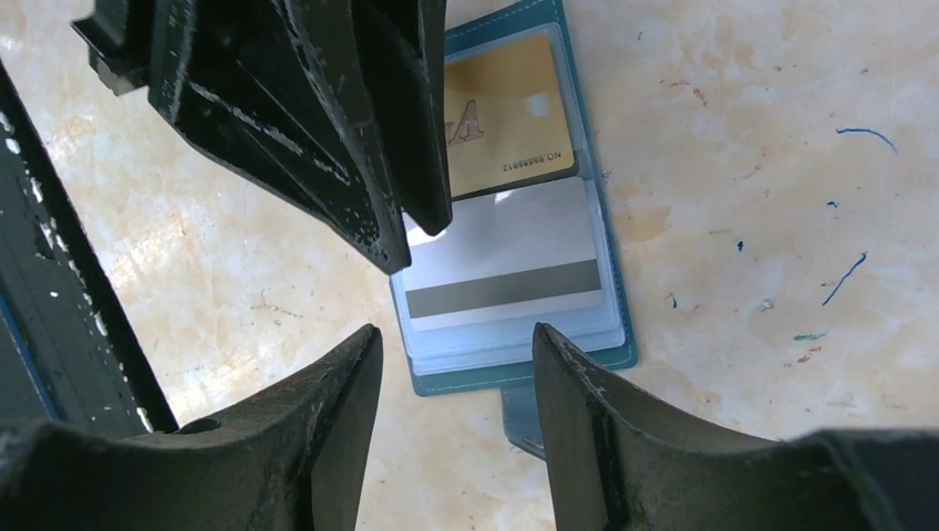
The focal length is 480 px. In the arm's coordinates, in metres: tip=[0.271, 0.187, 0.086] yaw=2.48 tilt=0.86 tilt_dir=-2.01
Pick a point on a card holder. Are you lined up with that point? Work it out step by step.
Card holder: pixel (616, 290)
Where the gripper would land if it went straight down: (498, 307)
Error right in the image ≈ 0.052 m
Error up in the image ≈ 0.009 m
Image right, in the arm's axes = (cos(yaw), sin(yaw)) = (cos(2.48), sin(2.48)) = (-0.789, 0.614)
Image up, in the arm's axes = (-sin(yaw), cos(yaw)) = (-0.614, -0.789)
Move = error right * image right + error up * image up = 0.052 * (-0.789, 0.614) + 0.009 * (-0.614, -0.789) = (-0.047, 0.025) m
Target = tip + move = (0.271, 0.187) + (-0.047, 0.025) = (0.224, 0.212) m
Distance to move = sqrt((-0.047)^2 + 0.025^2) = 0.053 m
Lined up (within 0.02 m)? 0.053 >= 0.02, so no
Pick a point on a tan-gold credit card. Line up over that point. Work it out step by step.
Tan-gold credit card: pixel (512, 120)
Where the gripper would land if it went straight down: (498, 307)
Error right in the image ≈ 0.007 m
Error up in the image ≈ 0.084 m
Image right, in the arm's axes = (cos(yaw), sin(yaw)) = (cos(2.48), sin(2.48)) = (-0.789, 0.614)
Image up, in the arm's axes = (-sin(yaw), cos(yaw)) = (-0.614, -0.789)
Move = error right * image right + error up * image up = 0.007 * (-0.789, 0.614) + 0.084 * (-0.614, -0.789) = (-0.057, -0.062) m
Target = tip + move = (0.271, 0.187) + (-0.057, -0.062) = (0.214, 0.125) m
Distance to move = sqrt((-0.057)^2 + (-0.062)^2) = 0.084 m
Lined up before the move (within 0.02 m)? 0.084 >= 0.02, so no
